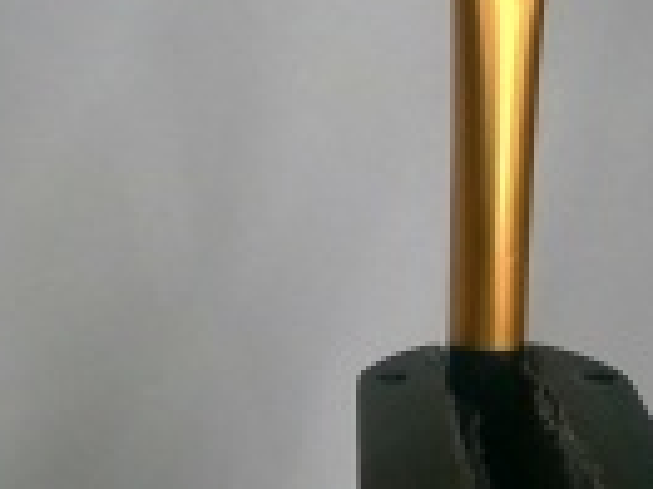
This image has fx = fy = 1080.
Q: Out of the point at 195,407 and the point at 393,12, which one is the farther away? Answer in JSON.
A: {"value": "point at 393,12"}
Q: the camera and the point at 234,461 more than 0.1 meters apart? Answer in JSON.
A: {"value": true}
Q: What is the distance between the camera and the point at 373,46 (meters)? Answer in JSON.
A: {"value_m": 0.187}
Q: Is the gap between the camera and the point at 190,155 smaller than 0.08 meters? Answer in JSON.
A: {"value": false}
Q: does the point at 91,66 exceed 0.09 meters in distance from the camera
Answer in JSON.
A: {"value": true}
